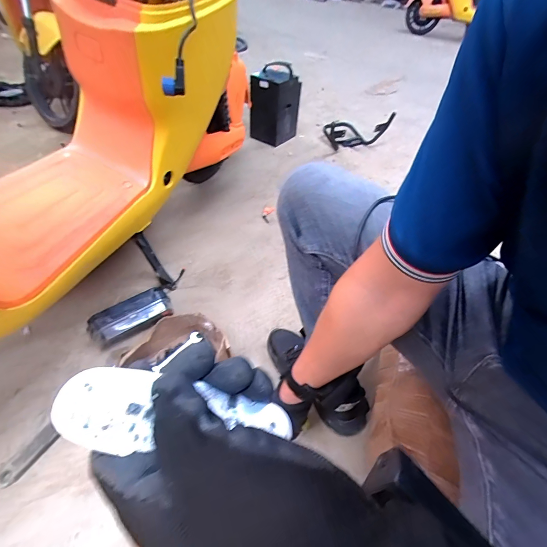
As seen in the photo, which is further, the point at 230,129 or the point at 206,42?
the point at 230,129

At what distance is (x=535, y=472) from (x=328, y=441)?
16.02 inches

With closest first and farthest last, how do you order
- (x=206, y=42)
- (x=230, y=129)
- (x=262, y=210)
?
(x=206, y=42), (x=230, y=129), (x=262, y=210)

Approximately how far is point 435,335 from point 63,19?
2.719 ft

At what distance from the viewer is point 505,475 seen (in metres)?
0.29

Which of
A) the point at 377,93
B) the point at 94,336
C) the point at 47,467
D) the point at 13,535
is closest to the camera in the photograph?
the point at 13,535

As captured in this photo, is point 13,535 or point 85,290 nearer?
point 13,535

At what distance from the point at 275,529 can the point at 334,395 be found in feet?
1.31

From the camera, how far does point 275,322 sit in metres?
0.81

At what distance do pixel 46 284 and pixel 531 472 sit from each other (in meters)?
0.72

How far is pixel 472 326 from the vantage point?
0.37 meters

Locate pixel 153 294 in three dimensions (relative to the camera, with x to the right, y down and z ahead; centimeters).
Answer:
(-29.4, 5.2, 77.3)

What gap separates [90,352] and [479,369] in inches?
29.74

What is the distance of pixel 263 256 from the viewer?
986 mm

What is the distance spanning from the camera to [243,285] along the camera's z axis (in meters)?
0.91

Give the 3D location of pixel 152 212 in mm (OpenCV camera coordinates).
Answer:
(-309, -156, 809)

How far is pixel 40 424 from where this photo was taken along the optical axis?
1.987 feet

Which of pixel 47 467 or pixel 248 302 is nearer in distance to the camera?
pixel 47 467

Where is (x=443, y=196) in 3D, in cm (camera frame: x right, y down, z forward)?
(13.1, -5.9, 24.4)

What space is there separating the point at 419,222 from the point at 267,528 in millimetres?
239

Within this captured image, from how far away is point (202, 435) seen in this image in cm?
11.9

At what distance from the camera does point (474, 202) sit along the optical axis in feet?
0.73

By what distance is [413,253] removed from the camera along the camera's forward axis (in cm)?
27.1
